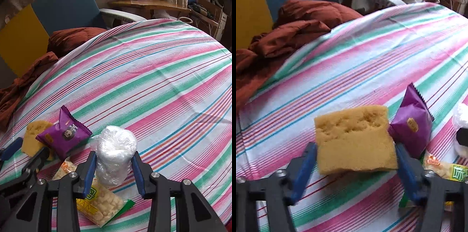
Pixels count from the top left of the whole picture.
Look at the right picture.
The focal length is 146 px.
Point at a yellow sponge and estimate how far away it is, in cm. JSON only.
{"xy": [355, 137], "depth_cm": 11.7}
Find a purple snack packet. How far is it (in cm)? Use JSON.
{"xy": [412, 127], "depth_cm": 11.6}
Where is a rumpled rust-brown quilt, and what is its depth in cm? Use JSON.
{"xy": [237, 73], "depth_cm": 16.0}
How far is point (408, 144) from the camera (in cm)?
11.9
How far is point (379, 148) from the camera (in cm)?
10.9
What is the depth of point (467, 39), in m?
0.271
